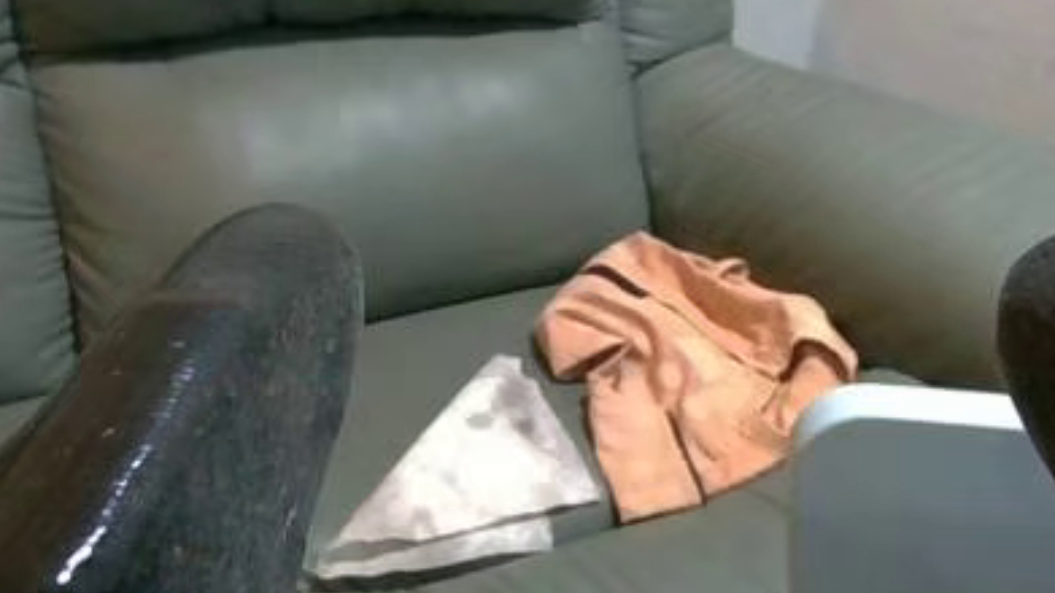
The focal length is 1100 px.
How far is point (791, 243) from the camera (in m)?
0.948
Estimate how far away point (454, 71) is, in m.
0.984
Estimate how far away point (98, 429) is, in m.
0.063
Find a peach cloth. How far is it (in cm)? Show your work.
Location: (702, 362)
Edges: (588, 407), (808, 297)
Span in pixels = √((808 - 588)² + (407 - 297)²) = 246 px
True span ≈ 19.9 cm
Depth = focal length × true span / span in pixels = 1100 × 19.9 / 246 = 89.0 cm
